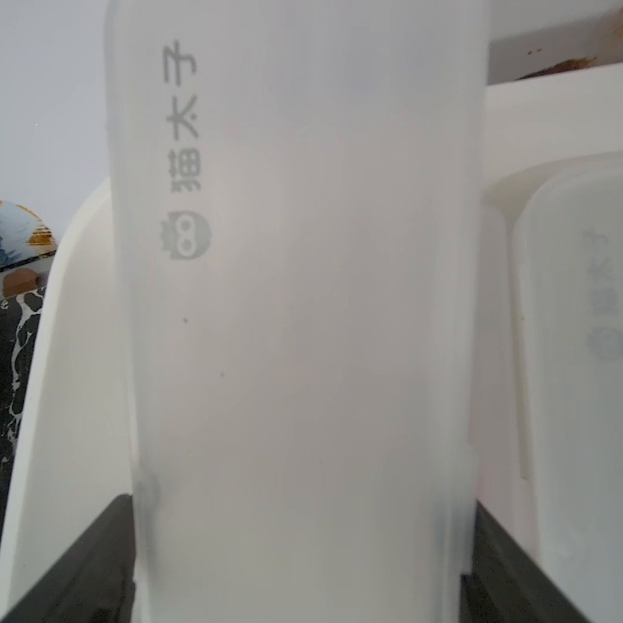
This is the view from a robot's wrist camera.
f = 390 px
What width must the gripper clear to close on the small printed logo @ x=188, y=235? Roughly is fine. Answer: 12 millimetres
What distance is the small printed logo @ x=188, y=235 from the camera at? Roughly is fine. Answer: 89 millimetres
